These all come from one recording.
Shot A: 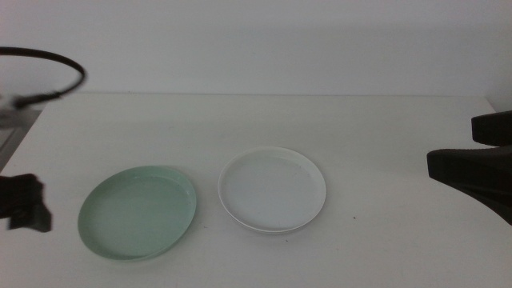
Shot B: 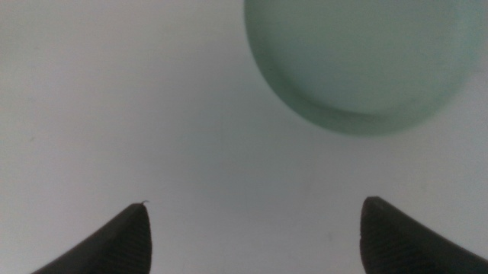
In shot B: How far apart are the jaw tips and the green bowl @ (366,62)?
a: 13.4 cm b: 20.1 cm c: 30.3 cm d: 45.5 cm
b
